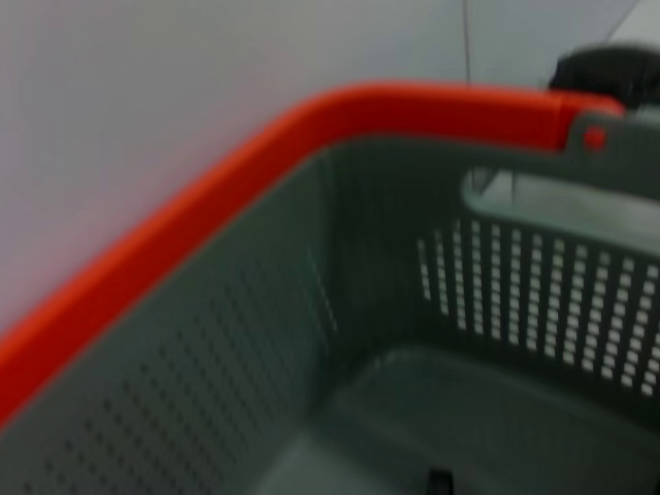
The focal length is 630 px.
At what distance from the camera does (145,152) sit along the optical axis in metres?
0.250

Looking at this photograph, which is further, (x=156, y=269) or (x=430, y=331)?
(x=430, y=331)

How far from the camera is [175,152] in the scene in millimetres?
261

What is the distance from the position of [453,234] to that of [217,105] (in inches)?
5.31

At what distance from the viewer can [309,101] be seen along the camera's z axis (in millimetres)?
289

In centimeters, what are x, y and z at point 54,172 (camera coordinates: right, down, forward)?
(-9.5, -2.8, 22.4)

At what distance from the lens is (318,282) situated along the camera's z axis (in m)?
0.337

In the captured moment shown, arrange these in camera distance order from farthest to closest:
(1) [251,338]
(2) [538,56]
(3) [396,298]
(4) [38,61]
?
(2) [538,56] → (3) [396,298] → (1) [251,338] → (4) [38,61]

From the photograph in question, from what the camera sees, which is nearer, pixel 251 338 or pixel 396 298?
pixel 251 338

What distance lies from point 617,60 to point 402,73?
0.438ft

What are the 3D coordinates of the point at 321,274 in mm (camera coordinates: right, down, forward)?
(-1, 13, 337)

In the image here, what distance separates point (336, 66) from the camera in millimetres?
324

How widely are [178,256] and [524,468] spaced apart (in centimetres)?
21.4

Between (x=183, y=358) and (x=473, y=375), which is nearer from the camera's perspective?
(x=183, y=358)

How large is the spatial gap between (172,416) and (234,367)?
0.125 ft

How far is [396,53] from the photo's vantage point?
36.2 centimetres

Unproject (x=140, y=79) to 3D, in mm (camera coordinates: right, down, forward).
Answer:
(-69, -65, 238)

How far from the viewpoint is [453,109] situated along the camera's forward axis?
10.79 inches

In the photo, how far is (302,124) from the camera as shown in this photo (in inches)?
11.30

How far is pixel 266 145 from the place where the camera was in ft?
0.904

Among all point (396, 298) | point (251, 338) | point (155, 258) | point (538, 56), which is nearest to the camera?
point (155, 258)

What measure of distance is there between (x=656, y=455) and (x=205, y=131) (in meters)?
0.276

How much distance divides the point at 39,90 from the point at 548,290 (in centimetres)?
24.3
